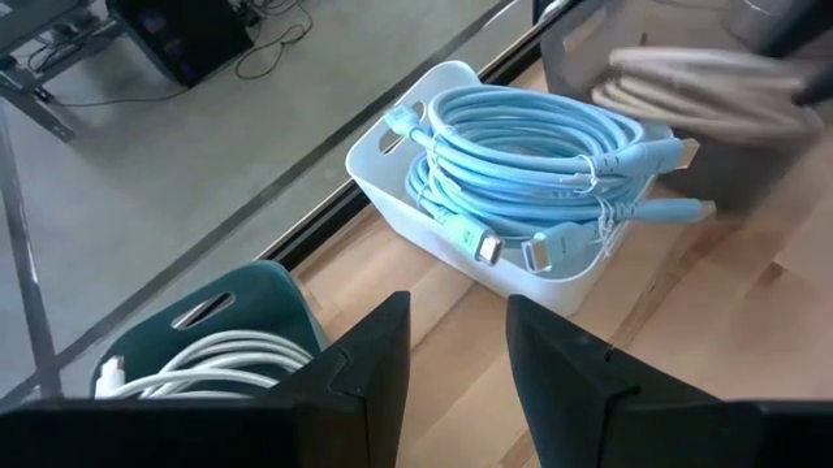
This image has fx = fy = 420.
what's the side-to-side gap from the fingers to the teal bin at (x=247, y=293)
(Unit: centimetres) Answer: left by 13.5 cm
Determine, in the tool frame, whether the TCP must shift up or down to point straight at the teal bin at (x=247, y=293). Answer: down
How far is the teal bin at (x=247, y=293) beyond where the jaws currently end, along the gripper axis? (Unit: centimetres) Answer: roughly 17.5 cm
